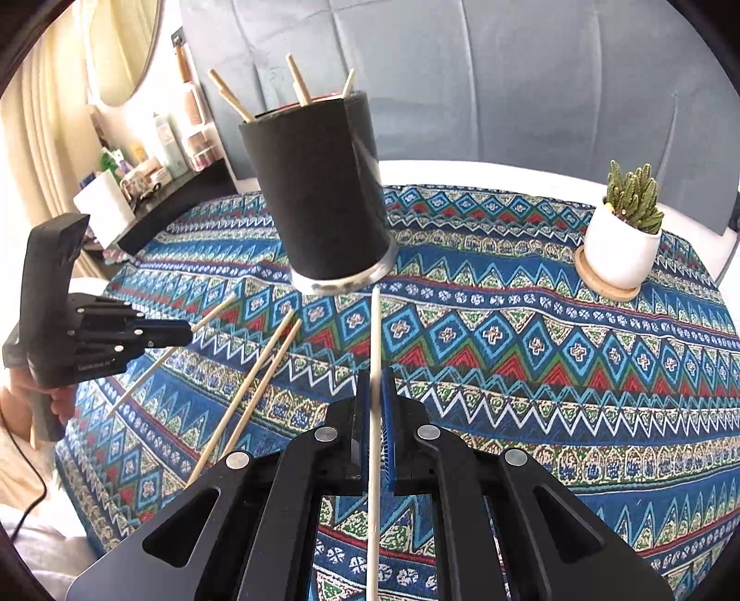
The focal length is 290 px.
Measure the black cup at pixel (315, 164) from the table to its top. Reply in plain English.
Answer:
Its top is 157 millimeters up.
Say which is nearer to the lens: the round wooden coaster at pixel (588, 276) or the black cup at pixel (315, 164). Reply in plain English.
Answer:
Should be the black cup.
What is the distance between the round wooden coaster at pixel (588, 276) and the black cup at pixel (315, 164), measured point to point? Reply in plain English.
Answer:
258 millimeters
